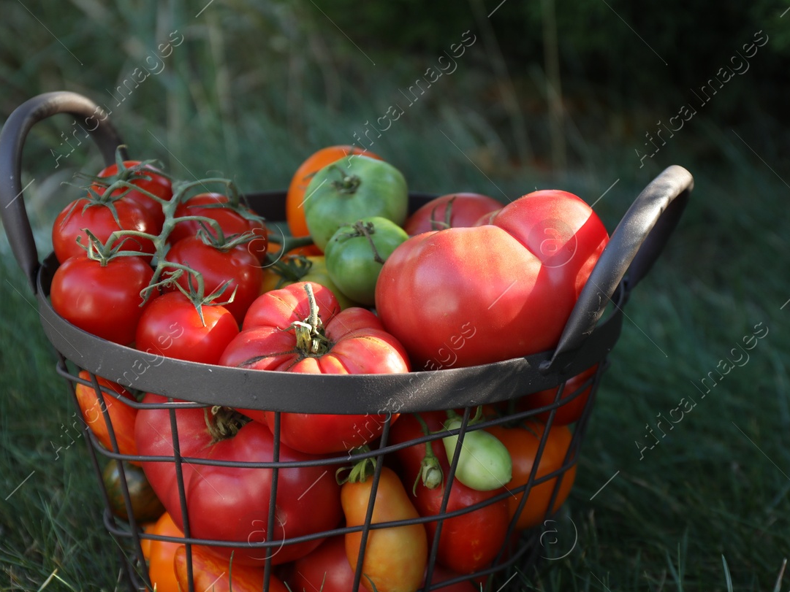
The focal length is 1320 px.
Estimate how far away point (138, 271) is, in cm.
66.8
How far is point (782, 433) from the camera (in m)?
0.940
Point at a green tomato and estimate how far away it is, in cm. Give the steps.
Location: (353, 195)
Endpoints: (305, 212), (405, 179)
Apparent span = √((405 − 305)² + (212 − 179)²) = 105 px
Physical span ≈ 6.0 cm
Depth = focal length × physical span / apparent span = 1320 × 6.0 / 105 = 75.4 cm
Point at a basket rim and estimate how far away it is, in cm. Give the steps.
Location: (318, 385)
Endpoints: (51, 342), (593, 366)
Apparent span = √((593 − 51)² + (366 − 342)²) = 543 px
Physical span ≈ 24.6 cm
Depth = focal length × physical span / apparent span = 1320 × 24.6 / 543 = 59.8 cm
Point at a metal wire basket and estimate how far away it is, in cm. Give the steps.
Location: (333, 391)
Endpoints: (61, 373), (590, 405)
Apparent span = √((590 − 61)² + (405 − 373)²) = 530 px
Physical span ≈ 24.9 cm
Depth = focal length × physical span / apparent span = 1320 × 24.9 / 530 = 62.0 cm
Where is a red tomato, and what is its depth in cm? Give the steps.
Location: (492, 282)
Endpoints: (389, 329), (604, 229)
Apparent span = √((604 − 389)² + (329 − 229)²) = 237 px
Physical span ≈ 11.4 cm
Depth = focal length × physical span / apparent span = 1320 × 11.4 / 237 = 63.5 cm
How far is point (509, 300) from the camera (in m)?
0.623
